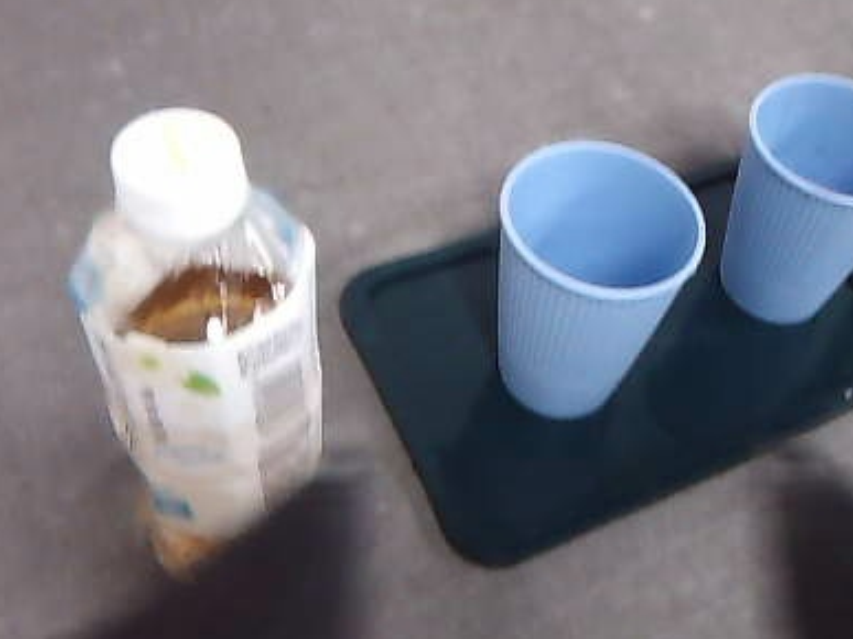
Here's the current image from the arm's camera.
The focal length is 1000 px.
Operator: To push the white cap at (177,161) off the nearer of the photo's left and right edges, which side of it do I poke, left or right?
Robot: right
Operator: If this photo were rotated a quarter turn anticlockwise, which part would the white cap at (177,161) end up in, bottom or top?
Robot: bottom
